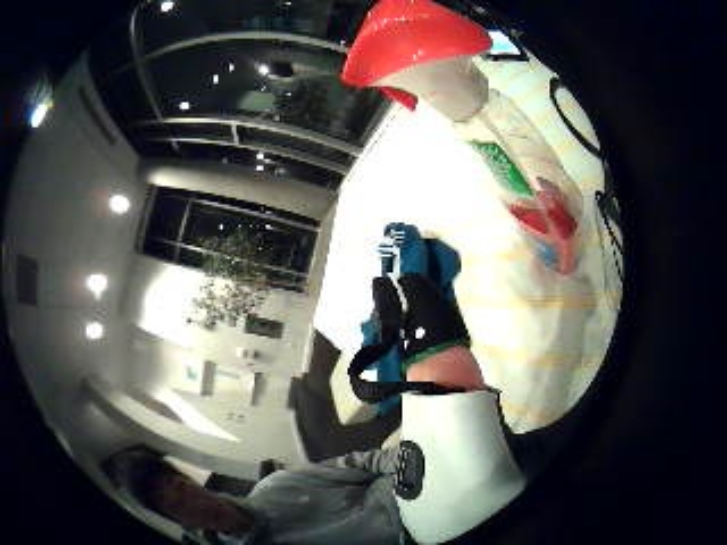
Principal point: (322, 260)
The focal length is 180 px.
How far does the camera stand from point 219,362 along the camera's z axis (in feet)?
8.730

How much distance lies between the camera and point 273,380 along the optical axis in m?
2.892

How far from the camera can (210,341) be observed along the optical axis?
8.781 ft

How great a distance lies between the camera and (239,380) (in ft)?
8.984

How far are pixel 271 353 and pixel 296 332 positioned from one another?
61.3cm

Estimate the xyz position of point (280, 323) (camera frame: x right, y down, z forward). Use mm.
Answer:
(-778, 1183, 3120)

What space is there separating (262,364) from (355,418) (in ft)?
8.365

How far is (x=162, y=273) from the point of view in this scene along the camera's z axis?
8.439ft

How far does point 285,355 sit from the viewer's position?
119.02 inches

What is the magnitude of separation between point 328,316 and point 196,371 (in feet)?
11.271

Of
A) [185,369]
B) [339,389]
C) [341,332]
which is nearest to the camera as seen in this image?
[341,332]

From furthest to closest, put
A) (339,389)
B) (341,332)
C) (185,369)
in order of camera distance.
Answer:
1. (185,369)
2. (339,389)
3. (341,332)

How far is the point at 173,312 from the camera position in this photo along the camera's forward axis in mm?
2547

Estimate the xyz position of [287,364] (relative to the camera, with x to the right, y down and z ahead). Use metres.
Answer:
(-0.665, 1.988, 3.004)

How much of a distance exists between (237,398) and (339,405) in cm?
289.6

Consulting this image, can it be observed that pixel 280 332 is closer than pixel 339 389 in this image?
No

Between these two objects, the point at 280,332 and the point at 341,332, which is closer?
the point at 341,332

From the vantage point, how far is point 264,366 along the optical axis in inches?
113.22

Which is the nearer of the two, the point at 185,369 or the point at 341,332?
the point at 341,332

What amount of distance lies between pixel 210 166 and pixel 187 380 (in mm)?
3849

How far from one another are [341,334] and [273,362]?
9.724 feet

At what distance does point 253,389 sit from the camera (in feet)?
9.011

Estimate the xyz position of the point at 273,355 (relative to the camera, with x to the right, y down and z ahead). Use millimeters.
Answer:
(-906, 1778, 2964)
